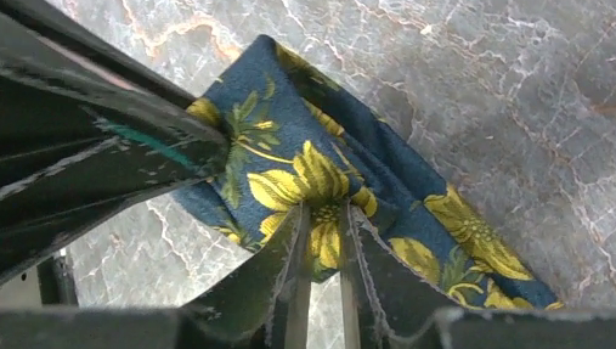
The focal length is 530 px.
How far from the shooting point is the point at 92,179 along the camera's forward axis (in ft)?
0.413

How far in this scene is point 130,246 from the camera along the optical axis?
26.3 cm

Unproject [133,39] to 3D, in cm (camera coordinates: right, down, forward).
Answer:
(-9.2, -7.1, 27.7)

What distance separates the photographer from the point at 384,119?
18.0 centimetres

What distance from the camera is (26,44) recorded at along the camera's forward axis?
3.67 inches

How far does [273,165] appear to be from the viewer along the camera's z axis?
14.2cm

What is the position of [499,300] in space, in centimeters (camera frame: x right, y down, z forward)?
(5.4, 3.5, 14.6)

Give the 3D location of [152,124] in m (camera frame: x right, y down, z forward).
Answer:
(-0.036, -0.012, 0.124)

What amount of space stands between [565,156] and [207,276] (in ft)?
0.496

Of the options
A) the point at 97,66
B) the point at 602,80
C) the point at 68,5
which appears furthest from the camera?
the point at 68,5

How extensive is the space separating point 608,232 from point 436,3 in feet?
0.291

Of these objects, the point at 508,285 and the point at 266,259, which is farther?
the point at 508,285

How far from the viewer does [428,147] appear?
0.557 feet

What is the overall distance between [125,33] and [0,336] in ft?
0.895

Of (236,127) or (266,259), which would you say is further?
(236,127)

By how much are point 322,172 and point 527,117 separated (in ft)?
0.210

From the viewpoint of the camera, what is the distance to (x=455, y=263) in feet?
0.492

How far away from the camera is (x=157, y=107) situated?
0.402 ft

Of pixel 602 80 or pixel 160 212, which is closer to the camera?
pixel 602 80

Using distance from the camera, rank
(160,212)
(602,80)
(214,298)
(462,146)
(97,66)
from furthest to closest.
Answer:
(160,212) → (462,146) → (602,80) → (97,66) → (214,298)

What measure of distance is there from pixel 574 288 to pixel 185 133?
11.1 cm

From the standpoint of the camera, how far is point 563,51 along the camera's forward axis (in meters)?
0.146

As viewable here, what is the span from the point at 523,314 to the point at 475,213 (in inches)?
5.05
